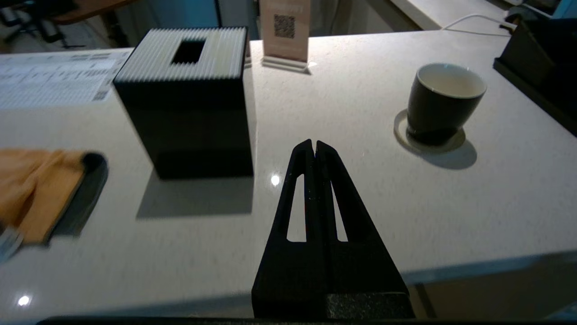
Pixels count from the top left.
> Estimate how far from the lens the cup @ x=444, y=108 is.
38.7 centimeters or so.
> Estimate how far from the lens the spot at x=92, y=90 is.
55.7 centimeters or so.
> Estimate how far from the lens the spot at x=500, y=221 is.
35.7 centimeters or so.
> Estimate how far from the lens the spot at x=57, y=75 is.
59.6 centimeters or so.
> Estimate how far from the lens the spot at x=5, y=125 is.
47.4 centimeters or so.
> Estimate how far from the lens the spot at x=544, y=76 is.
50.2 centimeters or so.
